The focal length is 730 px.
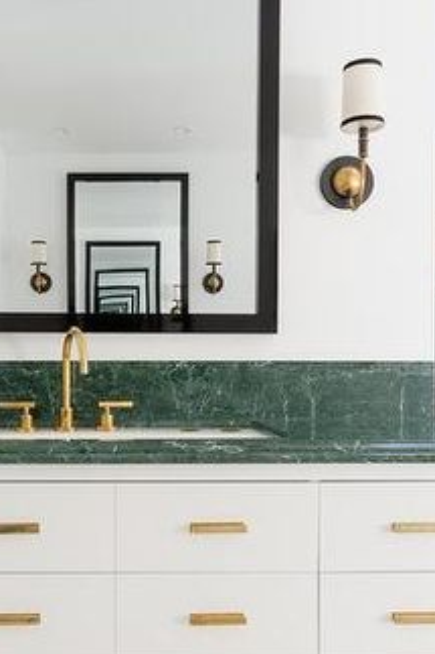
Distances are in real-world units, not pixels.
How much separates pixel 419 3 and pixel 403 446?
4.48ft

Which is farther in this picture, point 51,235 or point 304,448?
point 51,235

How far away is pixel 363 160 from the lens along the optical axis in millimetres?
2142

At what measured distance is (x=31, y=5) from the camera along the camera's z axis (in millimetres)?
2111

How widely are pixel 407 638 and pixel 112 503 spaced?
2.23 feet

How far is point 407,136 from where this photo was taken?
225 centimetres

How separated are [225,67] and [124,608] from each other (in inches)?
59.3

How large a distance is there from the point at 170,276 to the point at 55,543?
92 cm

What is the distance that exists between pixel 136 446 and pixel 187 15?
133cm

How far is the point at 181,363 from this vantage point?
212 centimetres

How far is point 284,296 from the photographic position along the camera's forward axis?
218cm

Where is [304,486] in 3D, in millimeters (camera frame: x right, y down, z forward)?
(177, 337, 1545)

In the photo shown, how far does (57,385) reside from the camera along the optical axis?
2.07 metres

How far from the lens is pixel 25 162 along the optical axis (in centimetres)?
208

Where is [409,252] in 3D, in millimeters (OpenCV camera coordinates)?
(544, -209, 2230)

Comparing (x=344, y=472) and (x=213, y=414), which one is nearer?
(x=344, y=472)

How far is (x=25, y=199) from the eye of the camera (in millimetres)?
2081

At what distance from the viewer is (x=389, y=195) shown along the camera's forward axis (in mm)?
2229

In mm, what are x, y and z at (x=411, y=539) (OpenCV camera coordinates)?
(401, 450, 1573)

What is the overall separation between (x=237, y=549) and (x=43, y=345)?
894 mm

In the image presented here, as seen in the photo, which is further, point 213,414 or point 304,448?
point 213,414
